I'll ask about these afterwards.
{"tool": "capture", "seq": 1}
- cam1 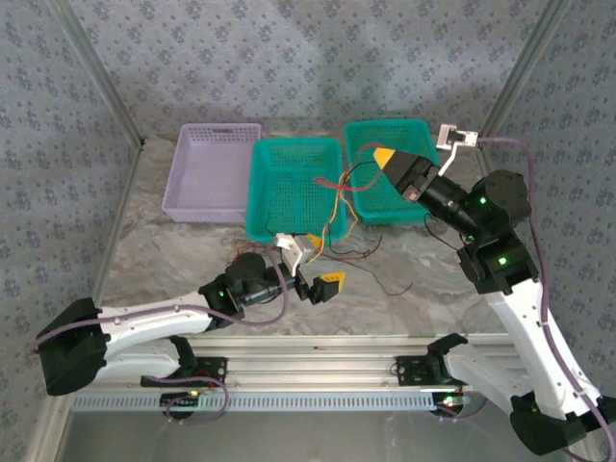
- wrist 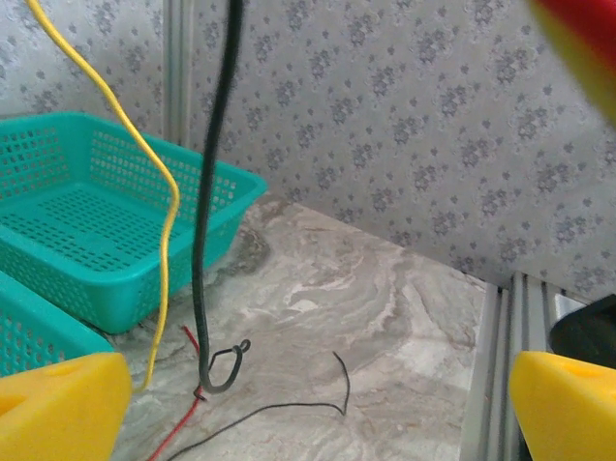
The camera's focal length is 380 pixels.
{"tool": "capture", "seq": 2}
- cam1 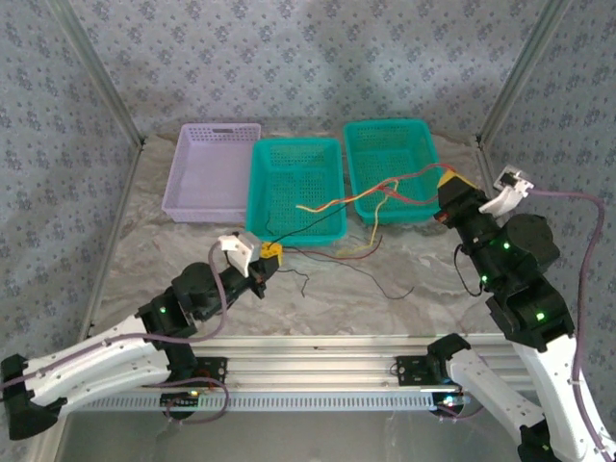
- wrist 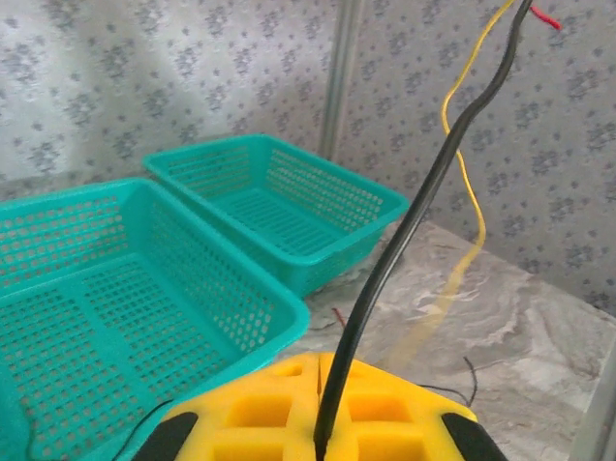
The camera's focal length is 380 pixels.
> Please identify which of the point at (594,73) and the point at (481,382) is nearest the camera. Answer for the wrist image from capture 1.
The point at (481,382) sits closer.
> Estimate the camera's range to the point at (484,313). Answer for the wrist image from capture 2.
Maybe 53.6 cm.
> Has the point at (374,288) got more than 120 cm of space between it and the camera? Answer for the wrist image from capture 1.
No
